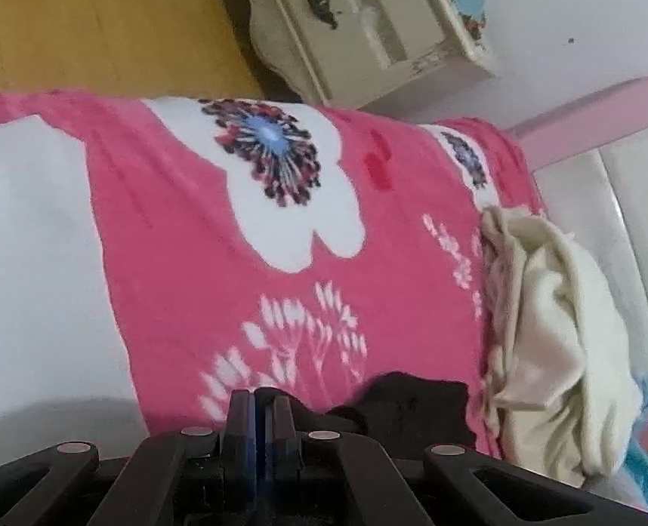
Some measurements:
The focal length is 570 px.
Of the two, the point at (x=626, y=239) and the point at (x=541, y=358), the one nearest the camera is the point at (x=541, y=358).
The vector from the point at (x=541, y=358) to the point at (x=498, y=72) has a length of 0.96 m.
Taking depth into account, the point at (x=626, y=239) and the point at (x=554, y=320) are 0.72 m apart.
The estimated depth of the point at (x=498, y=72) from the camera is 1.40 m.
The point at (x=554, y=320) is more remote from the camera than the point at (x=34, y=430) by 0.56 m.
The vector from the point at (x=642, y=422) to the point at (x=536, y=10) has a length of 1.11 m.
